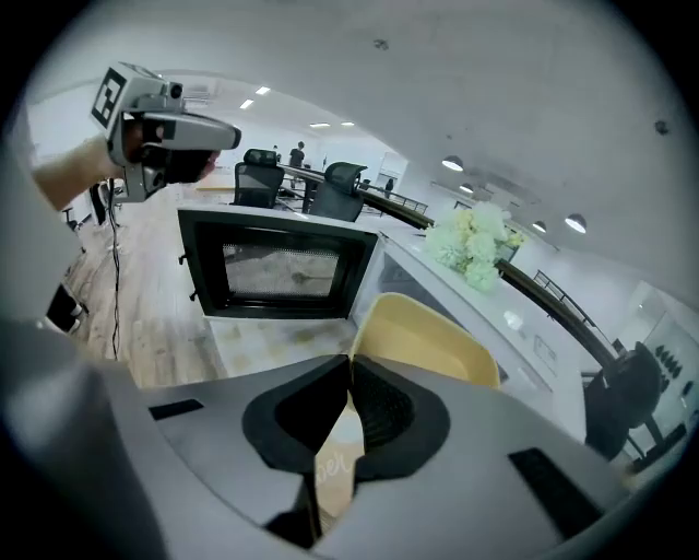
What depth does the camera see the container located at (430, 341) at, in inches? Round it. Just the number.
7

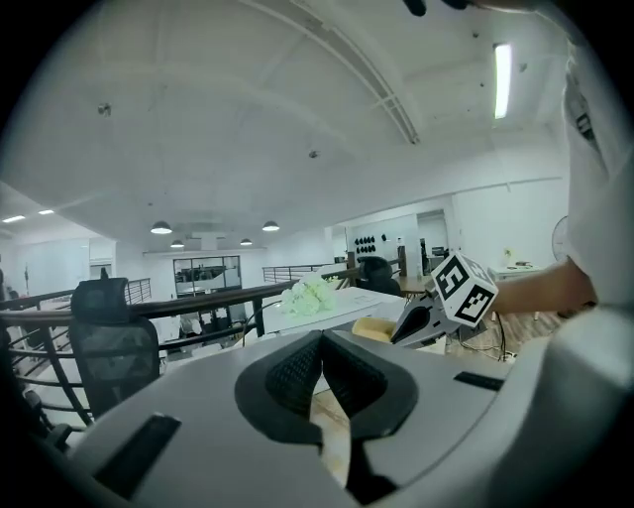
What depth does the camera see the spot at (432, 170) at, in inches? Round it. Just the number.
95

